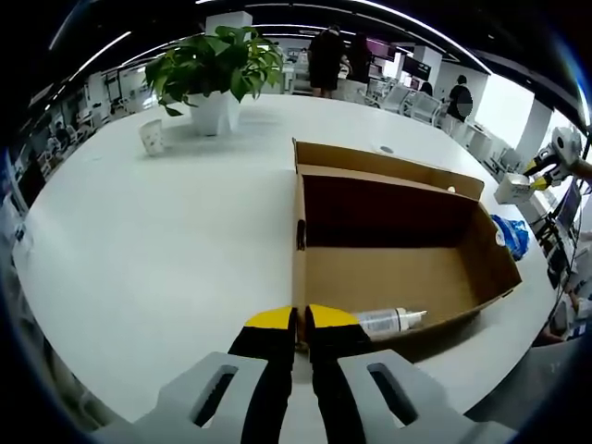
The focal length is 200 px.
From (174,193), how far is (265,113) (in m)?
0.464

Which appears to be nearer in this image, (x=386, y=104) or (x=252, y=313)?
(x=252, y=313)

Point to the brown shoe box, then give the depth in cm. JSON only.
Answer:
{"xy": [388, 166], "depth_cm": 34.7}

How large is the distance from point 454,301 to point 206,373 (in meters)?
0.295

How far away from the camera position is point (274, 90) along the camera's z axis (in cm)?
245.4

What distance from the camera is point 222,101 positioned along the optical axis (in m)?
0.379

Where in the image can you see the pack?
(511, 236)

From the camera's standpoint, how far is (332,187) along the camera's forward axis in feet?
0.649

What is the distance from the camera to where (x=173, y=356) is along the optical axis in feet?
0.429

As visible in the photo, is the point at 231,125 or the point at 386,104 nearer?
the point at 231,125

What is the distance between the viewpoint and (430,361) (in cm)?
14.6

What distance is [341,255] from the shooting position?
238 millimetres

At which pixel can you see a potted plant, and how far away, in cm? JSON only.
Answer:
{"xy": [217, 65], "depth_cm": 28.3}

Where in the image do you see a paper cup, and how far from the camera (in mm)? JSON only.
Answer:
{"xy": [152, 136], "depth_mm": 340}

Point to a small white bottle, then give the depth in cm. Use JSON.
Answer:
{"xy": [388, 321], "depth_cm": 15.7}

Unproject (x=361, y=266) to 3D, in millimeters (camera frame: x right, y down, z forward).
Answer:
(71, 57, 229)

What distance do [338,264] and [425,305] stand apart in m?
0.130

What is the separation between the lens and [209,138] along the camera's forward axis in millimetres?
441

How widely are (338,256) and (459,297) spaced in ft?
0.651

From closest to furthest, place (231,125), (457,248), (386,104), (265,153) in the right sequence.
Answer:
(457,248) → (265,153) → (231,125) → (386,104)

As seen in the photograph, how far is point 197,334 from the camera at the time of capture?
0.155 m

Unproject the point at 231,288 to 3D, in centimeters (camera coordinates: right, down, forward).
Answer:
(-7.9, 7.5, 19.7)
